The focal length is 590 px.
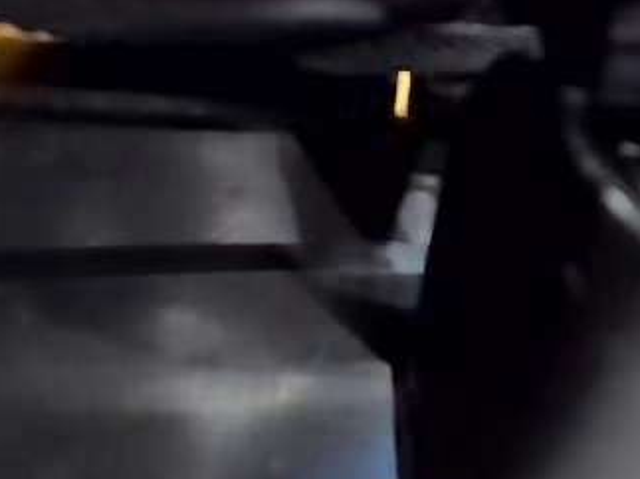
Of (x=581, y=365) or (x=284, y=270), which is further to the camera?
(x=284, y=270)

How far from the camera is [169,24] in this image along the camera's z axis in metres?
0.059

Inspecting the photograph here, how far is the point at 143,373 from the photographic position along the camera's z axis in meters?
0.103

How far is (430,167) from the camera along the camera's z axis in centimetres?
9.5

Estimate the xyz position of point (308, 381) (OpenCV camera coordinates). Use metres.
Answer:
(-0.002, 0.025, 0.106)

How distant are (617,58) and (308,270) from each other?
0.206ft

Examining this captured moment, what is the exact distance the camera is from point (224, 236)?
0.099m

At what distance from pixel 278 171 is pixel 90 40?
3.6 cm

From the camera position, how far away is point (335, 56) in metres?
0.076

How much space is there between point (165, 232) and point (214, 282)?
0.039ft

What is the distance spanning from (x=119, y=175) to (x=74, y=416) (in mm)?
44

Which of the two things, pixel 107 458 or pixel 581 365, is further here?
pixel 107 458

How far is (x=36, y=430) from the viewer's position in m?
0.106

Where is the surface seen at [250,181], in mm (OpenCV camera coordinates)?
(-11, -10, 97)

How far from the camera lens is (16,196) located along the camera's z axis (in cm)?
9.5

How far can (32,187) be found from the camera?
94mm

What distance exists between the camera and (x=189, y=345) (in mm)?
103

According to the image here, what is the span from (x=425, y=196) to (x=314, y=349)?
0.107 ft

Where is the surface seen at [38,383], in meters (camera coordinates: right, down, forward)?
(-0.049, 0.025, 0.104)
